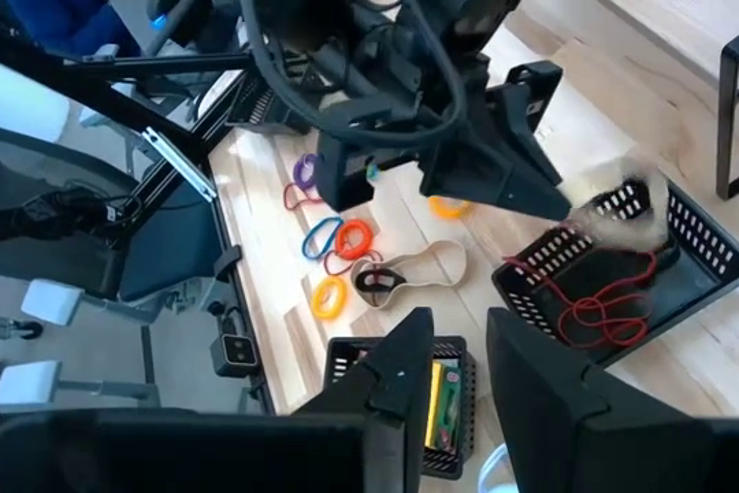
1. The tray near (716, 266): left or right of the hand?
right
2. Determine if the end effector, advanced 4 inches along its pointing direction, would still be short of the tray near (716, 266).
yes
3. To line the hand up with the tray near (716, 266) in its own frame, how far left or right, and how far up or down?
right: 8.4 inches and down: 2.9 inches
